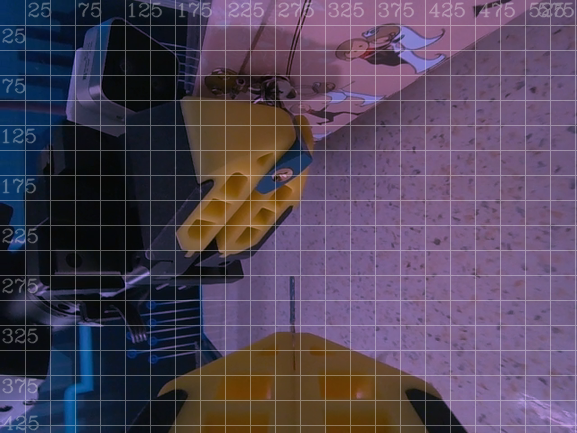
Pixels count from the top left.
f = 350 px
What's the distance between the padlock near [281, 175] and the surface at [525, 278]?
10.0 centimeters
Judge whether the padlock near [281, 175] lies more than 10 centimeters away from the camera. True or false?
true
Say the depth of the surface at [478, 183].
14.8 centimeters
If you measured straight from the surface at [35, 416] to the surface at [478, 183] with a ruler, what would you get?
80.2 centimeters
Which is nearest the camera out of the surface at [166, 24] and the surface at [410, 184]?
the surface at [410, 184]
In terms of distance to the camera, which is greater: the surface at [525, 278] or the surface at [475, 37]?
the surface at [525, 278]
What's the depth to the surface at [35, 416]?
62.4 centimeters
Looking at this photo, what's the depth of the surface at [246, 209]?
14.3 centimeters
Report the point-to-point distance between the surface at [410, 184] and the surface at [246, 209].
9.1 centimeters
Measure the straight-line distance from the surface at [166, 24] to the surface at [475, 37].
78.4 centimeters
